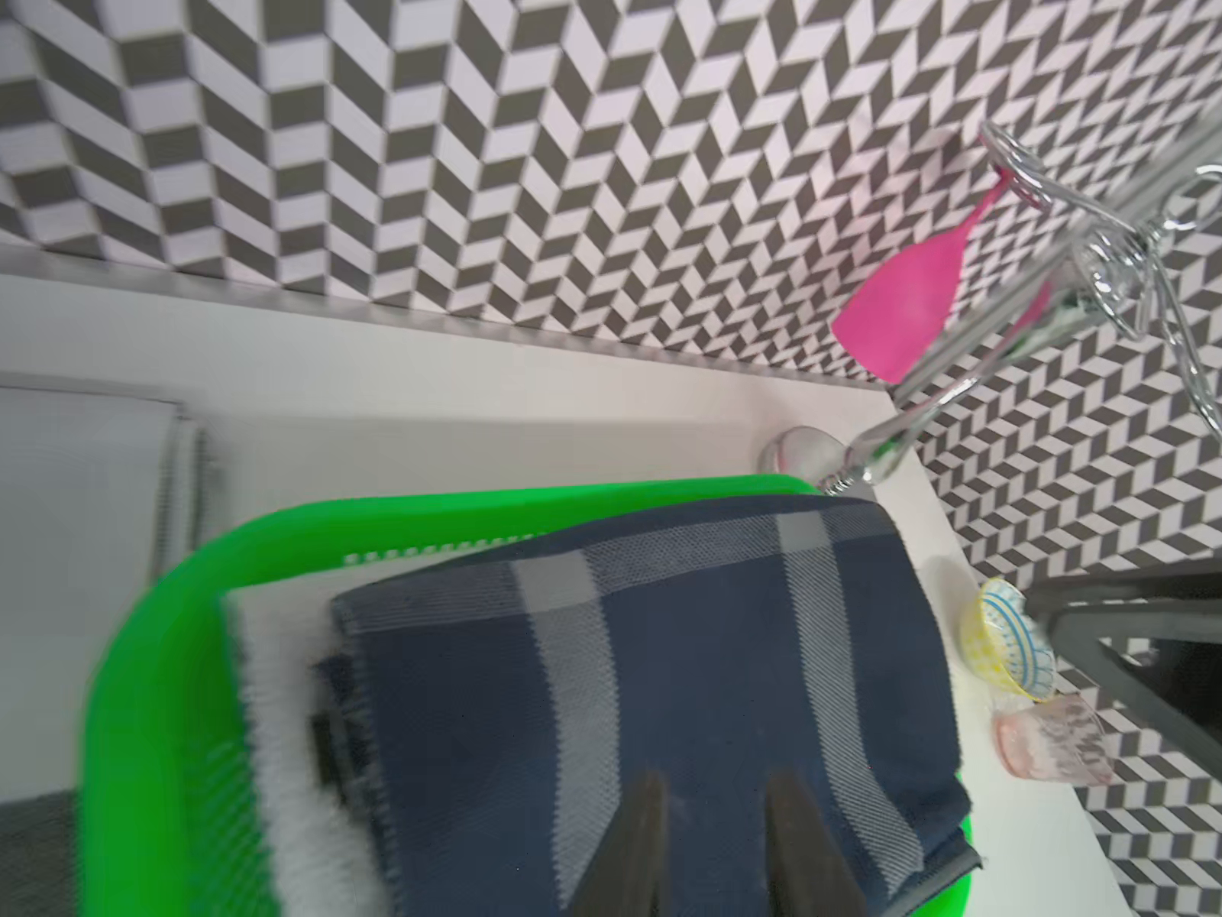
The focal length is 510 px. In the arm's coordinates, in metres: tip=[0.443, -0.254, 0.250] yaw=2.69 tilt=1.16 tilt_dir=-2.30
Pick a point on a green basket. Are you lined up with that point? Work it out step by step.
Green basket: at (170, 829)
Spot straight below the gripper: (502, 800)
Gap right in the image ~ -0.083 m
Gap up in the image ~ -0.008 m
Image right, in the arm's axes = (cos(yaw), sin(yaw)) = (cos(2.69), sin(2.69)) = (-0.900, 0.436)
Image up, in the arm's axes = (-sin(yaw), cos(yaw)) = (-0.436, -0.900)
Move = gap right * image right + gap up * image up = -0.083 * (-0.900, 0.436) + (-0.008) * (-0.436, -0.900) = (0.078, -0.029) m
Goal = tip + move = (0.443, -0.254) + (0.078, -0.029) = (0.521, -0.283) m
Length of the move = sqrt(0.078**2 + (-0.029)**2) = 0.083 m
Lined up (within 0.02 m)? 0.083 >= 0.02, so no
